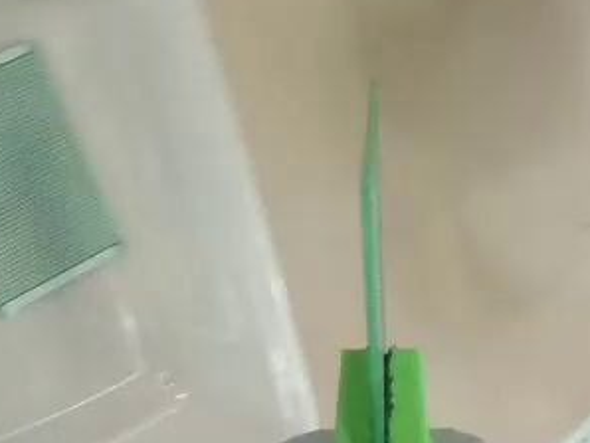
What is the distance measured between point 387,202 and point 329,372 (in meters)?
0.12

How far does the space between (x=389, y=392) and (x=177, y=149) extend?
0.932 ft

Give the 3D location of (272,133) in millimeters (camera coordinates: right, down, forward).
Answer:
(-14, -51, 418)

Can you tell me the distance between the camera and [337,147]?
442 millimetres

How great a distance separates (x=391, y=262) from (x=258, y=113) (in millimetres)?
138

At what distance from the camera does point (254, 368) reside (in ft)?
1.12

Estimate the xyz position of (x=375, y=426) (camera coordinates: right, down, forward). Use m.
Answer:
(0.013, 0.035, 0.118)

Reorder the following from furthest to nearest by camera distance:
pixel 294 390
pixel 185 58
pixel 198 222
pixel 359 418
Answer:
1. pixel 198 222
2. pixel 294 390
3. pixel 185 58
4. pixel 359 418

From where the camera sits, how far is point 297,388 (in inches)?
12.81

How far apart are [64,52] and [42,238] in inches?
3.75

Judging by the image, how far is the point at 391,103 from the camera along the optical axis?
46.1cm

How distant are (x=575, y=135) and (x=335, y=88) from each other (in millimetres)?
245

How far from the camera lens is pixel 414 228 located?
1.573 feet

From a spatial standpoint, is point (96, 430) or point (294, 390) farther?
point (96, 430)

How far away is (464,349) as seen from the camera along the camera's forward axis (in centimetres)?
51.6

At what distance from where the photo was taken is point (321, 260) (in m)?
0.45

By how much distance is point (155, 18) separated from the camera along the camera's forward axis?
29.4 cm

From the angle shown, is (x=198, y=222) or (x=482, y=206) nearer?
(x=198, y=222)

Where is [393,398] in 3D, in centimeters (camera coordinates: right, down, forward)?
(1.7, 3.2, 12.4)

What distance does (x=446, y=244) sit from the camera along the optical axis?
0.50 m

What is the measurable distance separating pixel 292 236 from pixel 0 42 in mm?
203

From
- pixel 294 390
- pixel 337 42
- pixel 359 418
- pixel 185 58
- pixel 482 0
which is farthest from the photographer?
pixel 482 0

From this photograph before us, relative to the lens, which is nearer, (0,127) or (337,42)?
(0,127)
